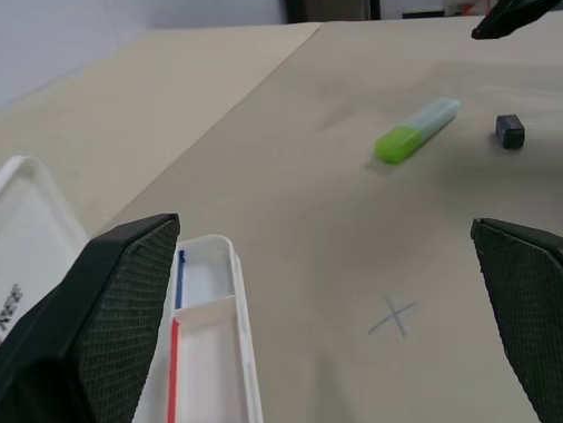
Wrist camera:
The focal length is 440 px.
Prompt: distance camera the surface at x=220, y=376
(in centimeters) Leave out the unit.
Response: 21.9

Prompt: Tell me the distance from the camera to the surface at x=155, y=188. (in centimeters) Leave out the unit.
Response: 40.7

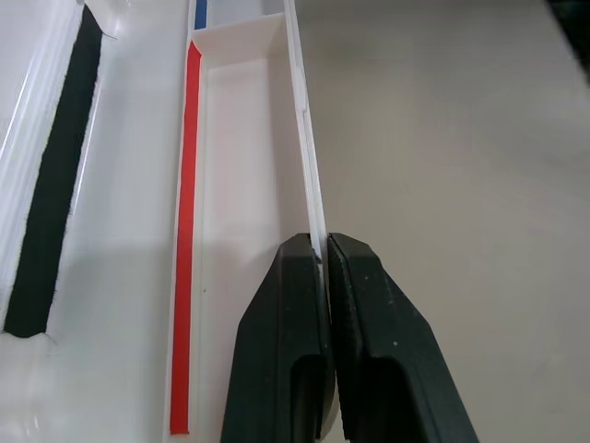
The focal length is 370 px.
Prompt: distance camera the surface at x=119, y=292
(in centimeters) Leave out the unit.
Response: 11.1

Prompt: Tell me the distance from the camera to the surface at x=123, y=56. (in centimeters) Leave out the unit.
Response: 14.8

